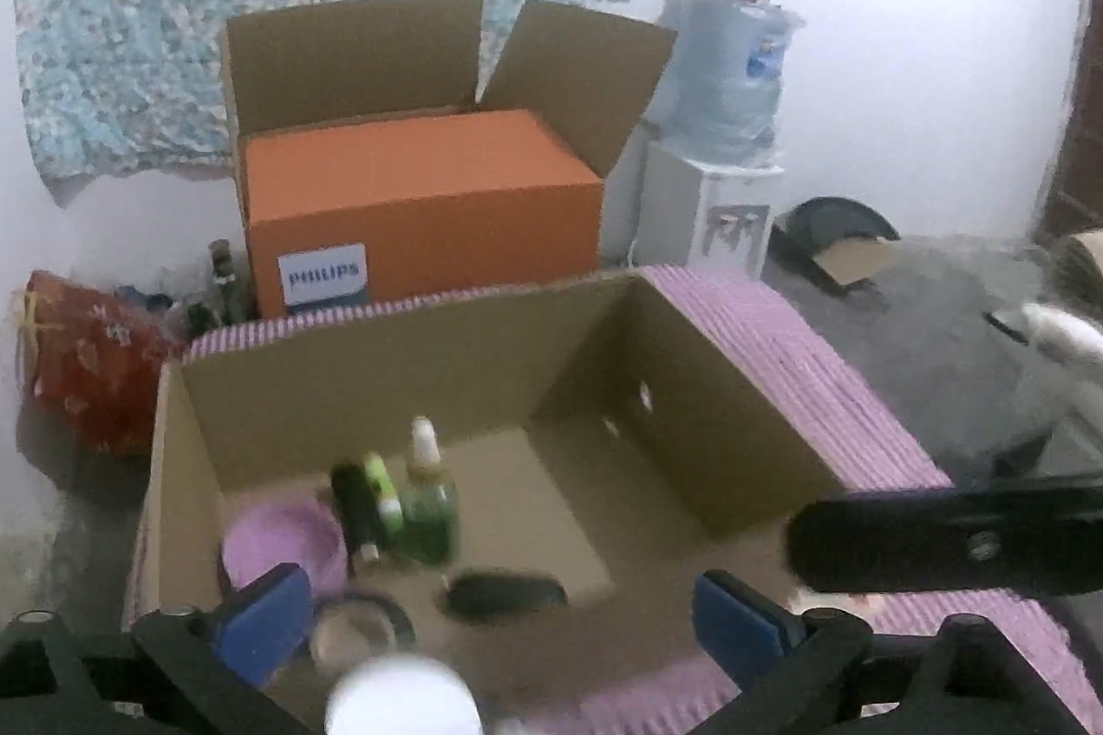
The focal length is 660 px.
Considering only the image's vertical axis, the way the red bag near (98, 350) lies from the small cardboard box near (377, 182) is down.
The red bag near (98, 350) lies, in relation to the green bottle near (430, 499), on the left side of it in the image.
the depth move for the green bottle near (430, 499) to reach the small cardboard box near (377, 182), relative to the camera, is farther
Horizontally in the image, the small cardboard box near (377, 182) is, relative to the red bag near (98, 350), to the right.
